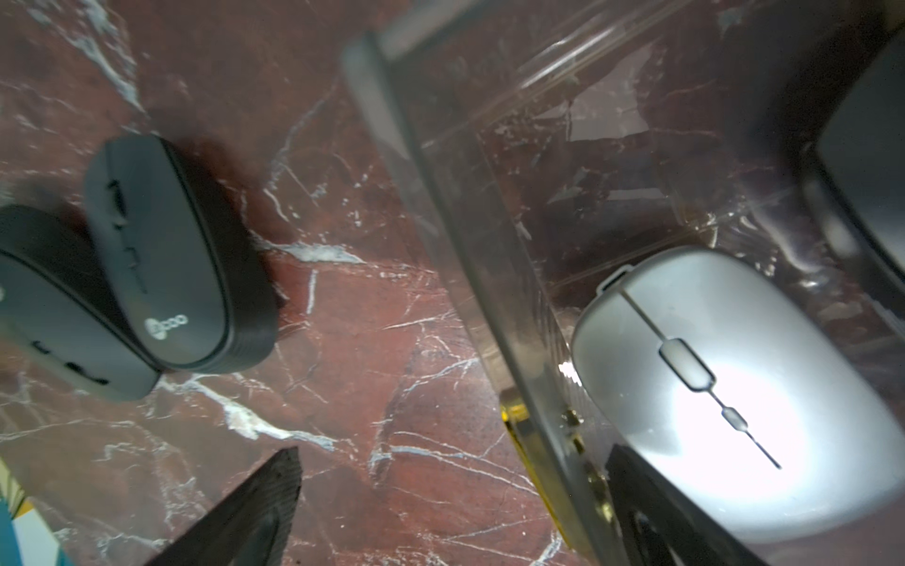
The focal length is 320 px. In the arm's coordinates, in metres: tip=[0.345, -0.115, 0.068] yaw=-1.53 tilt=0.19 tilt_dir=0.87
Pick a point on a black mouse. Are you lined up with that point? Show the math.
Black mouse: pixel (186, 278)
Where the gripper would land: (468, 359)
Error right in the picture ≈ -0.105 m
Error up in the picture ≈ 0.040 m
Picture right, in the arm's axes = (cos(yaw), sin(yaw)) = (cos(-1.53), sin(-1.53)) = (0.041, -0.999)
Picture up, in the arm's axes = (-sin(yaw), cos(yaw)) = (0.999, 0.041)
Move = error right × picture right + error up × picture up = -0.105 × (0.041, -0.999) + 0.040 × (0.999, 0.041) = (0.036, 0.107) m
Goal = tip + move = (0.345, -0.115) + (0.036, 0.107) = (0.381, -0.008) m
Distance to move = √(0.036² + 0.107²) = 0.113 m
Lined up (within 0.02 m)? 0.113 ≥ 0.02, so no
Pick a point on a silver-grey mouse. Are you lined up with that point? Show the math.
Silver-grey mouse: pixel (724, 386)
Where the gripper would land: (468, 359)
Error right in the picture ≈ 0.082 m
Error up in the picture ≈ 0.018 m (measured in the arm's xy plane; from this camera angle, the point appears below the landing spot)
Picture right, in the arm's axes = (cos(yaw), sin(yaw)) = (cos(-1.53), sin(-1.53)) = (0.041, -0.999)
Picture up, in the arm's axes = (-sin(yaw), cos(yaw)) = (0.999, 0.041)
Move = error right × picture right + error up × picture up = 0.082 × (0.041, -0.999) + 0.018 × (0.999, 0.041) = (0.021, -0.081) m
Goal = tip + move = (0.345, -0.115) + (0.021, -0.081) = (0.366, -0.196) m
Distance to move = √(0.021² + (-0.081)²) = 0.084 m
Lined up (within 0.02 m)? 0.084 ≥ 0.02, so no
